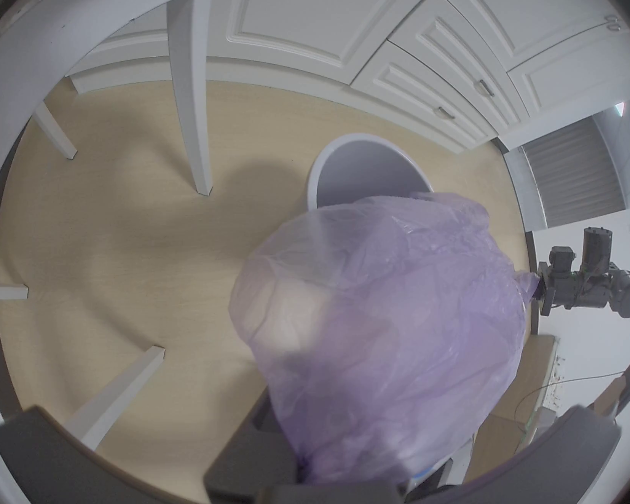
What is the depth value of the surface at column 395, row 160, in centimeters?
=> 26.7 cm
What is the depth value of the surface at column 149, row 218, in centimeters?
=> 30.7 cm
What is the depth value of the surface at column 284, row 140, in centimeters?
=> 45.7 cm
